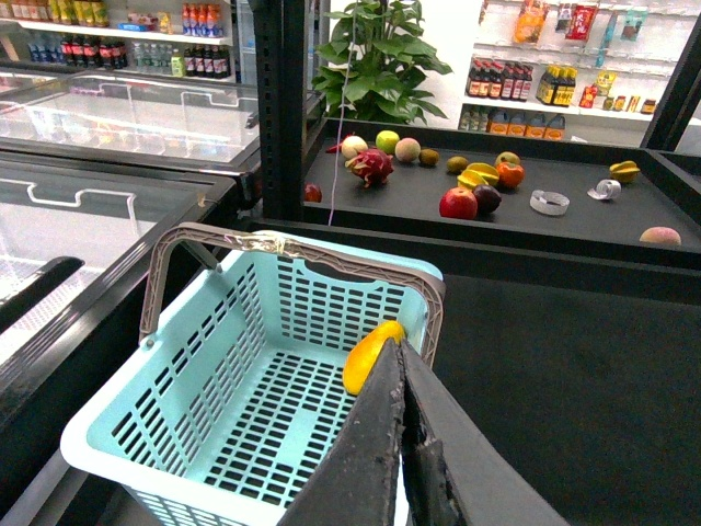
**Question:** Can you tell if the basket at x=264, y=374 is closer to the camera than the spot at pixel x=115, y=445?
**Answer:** no

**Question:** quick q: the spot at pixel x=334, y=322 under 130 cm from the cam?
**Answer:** yes

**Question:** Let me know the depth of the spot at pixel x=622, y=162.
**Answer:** 147.5 cm

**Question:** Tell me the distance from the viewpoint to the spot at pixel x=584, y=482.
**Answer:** 56.7 cm

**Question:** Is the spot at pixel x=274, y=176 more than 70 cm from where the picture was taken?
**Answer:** yes

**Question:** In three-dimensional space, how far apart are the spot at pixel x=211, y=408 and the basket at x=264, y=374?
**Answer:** 11.7 cm

